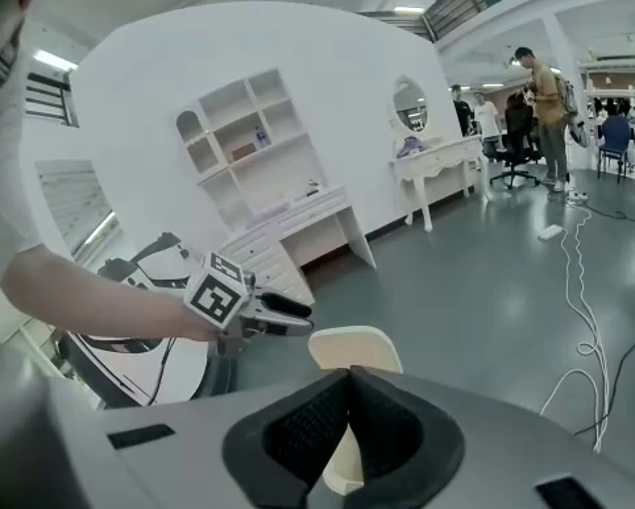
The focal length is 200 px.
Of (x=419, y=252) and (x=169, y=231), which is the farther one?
(x=169, y=231)

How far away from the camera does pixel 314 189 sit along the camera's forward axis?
1.796 metres

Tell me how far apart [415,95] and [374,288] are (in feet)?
6.927

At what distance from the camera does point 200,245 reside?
1.891 metres

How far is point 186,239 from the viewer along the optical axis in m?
1.849

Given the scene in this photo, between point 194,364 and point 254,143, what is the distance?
173.9cm

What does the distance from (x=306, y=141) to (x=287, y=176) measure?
1.157 ft

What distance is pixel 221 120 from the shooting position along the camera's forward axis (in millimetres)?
1567

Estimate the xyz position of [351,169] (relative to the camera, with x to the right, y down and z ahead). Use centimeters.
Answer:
(31.2, -84.3, 187.7)

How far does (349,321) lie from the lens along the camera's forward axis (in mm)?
1260

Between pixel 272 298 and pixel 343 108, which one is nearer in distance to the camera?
pixel 272 298

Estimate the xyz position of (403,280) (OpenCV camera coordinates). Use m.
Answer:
(0.629, 0.186, 1.357)

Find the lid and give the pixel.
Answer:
[358, 346]

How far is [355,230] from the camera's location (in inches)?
65.74

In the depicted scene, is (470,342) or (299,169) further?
(299,169)

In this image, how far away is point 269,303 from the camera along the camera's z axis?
0.355 metres

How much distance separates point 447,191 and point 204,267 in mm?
2663

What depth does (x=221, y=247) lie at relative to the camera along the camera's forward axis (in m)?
1.401
